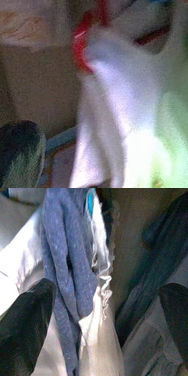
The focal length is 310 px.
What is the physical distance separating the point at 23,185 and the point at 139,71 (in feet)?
0.52

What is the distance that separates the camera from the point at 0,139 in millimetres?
85

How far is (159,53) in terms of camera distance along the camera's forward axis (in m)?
0.28

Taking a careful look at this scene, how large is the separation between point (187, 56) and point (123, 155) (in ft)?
0.48

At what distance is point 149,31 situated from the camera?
0.29m

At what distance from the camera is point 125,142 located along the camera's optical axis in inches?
9.10

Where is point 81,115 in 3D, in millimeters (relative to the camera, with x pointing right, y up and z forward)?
(-10, -19, 258)

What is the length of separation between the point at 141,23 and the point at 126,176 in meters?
0.13

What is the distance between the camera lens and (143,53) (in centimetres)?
24.1

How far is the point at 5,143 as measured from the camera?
0.08m

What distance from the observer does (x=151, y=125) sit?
248 mm

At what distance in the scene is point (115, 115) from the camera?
21.9 centimetres

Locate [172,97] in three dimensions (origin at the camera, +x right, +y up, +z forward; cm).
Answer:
(7.0, -0.4, 27.0)

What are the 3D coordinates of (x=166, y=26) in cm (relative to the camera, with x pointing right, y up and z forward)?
(7.2, 6.7, 30.8)

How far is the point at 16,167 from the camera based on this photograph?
76 millimetres
